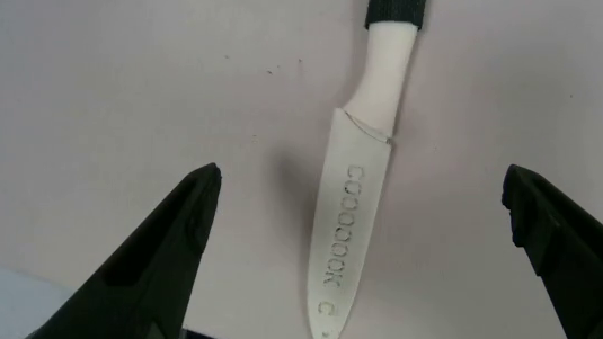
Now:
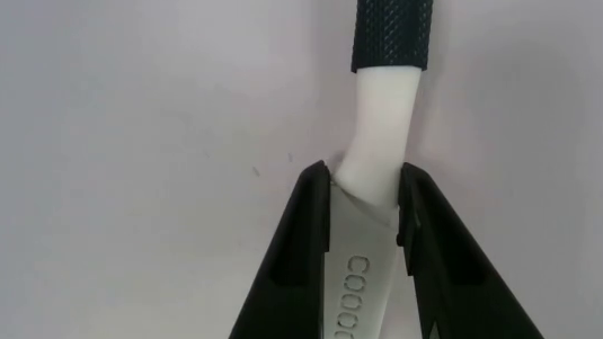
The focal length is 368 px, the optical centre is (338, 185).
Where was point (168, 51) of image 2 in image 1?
out of view
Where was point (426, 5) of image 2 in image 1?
out of view
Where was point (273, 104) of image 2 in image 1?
[281, 4]
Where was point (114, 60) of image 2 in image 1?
out of view
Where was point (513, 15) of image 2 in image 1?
out of view
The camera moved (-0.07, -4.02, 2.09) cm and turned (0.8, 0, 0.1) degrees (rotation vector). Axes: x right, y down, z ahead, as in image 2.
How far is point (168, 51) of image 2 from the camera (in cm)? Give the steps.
In image 1: out of view, so can't triangulate
Depth by eye ≈ 11.2 cm
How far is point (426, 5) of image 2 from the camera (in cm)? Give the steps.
In image 1: out of view, so can't triangulate
Depth by eye ≈ 10.5 cm
